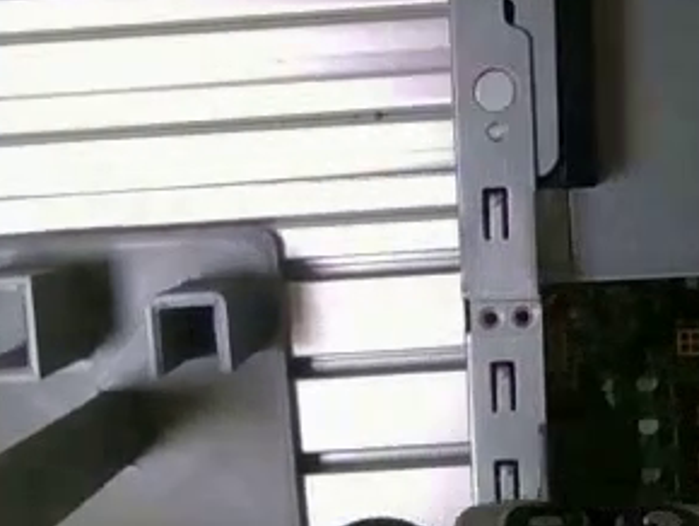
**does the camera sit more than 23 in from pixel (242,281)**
Nope

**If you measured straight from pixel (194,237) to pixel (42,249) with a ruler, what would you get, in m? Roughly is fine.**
About 0.06 m

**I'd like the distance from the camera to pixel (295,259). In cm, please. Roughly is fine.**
About 39 cm

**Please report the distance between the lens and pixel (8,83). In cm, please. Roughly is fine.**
About 40 cm

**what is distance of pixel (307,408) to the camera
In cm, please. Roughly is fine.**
About 39 cm

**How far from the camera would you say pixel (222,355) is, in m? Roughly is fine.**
About 0.35 m

